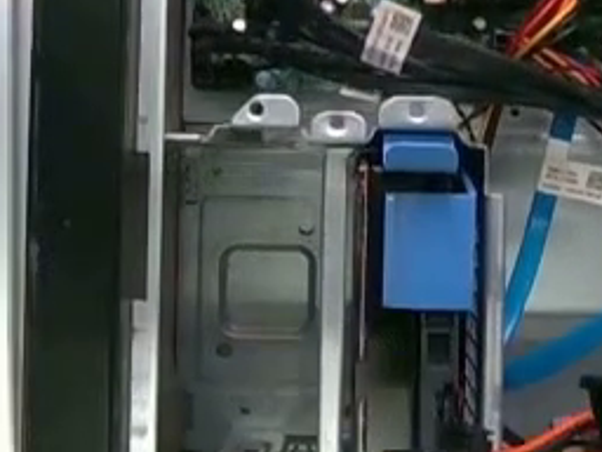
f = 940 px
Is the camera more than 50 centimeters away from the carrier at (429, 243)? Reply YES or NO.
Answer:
NO
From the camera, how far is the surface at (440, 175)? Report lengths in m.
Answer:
0.216 meters
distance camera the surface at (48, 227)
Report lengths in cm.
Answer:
19.9 centimeters
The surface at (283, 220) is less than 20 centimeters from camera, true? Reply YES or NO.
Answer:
NO
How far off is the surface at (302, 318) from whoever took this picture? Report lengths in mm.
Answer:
372 millimeters
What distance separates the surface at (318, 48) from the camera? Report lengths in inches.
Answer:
11.6 inches
